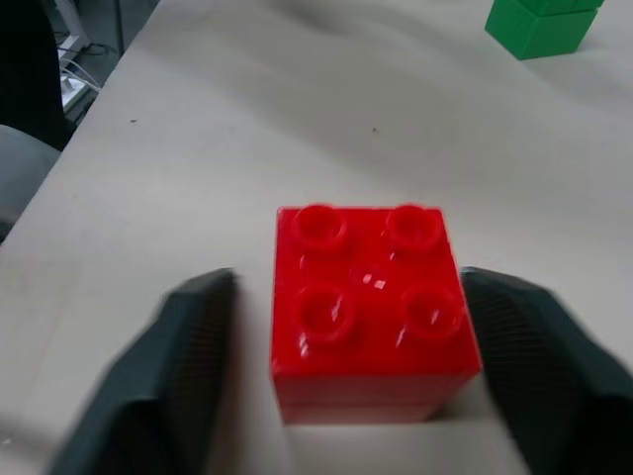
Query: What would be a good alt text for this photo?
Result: A glossy red toy brick with four round studs on a pale tabletop, with part of a green block in the background.
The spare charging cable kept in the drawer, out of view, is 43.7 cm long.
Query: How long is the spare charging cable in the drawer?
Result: The spare charging cable is 43.7 cm long.
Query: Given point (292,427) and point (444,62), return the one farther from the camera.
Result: Point (444,62)
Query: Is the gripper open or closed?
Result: The gripper is open, with its two dark fingers spread apart.
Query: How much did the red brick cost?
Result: Can't tell from the photo.
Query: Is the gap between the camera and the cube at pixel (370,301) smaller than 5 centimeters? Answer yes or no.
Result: No
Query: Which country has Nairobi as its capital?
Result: Kenya
